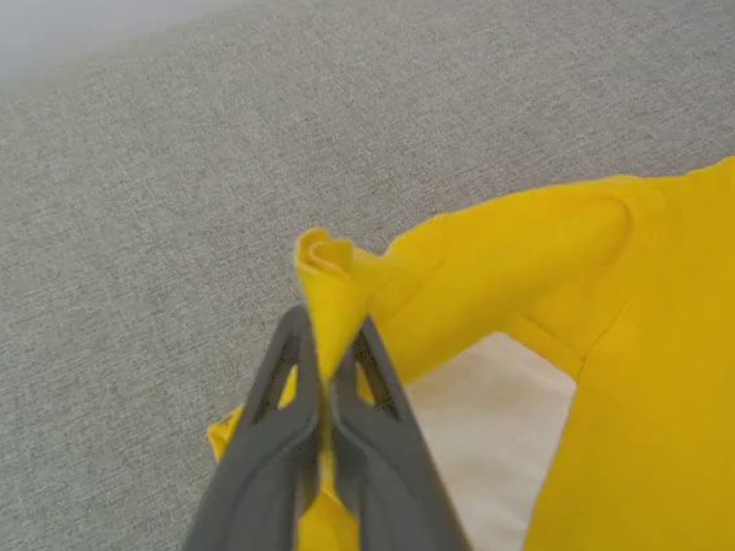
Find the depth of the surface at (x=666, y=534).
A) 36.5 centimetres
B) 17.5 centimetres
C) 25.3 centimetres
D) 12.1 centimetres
B
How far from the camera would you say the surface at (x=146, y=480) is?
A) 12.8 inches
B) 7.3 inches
B
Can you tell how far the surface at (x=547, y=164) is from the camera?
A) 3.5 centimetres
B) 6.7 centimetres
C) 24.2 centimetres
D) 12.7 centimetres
C
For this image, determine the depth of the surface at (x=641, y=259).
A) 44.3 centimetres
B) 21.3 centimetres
B
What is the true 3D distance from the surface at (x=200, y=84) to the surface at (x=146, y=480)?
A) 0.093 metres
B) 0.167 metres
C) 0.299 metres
B
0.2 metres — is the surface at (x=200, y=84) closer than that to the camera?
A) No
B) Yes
A
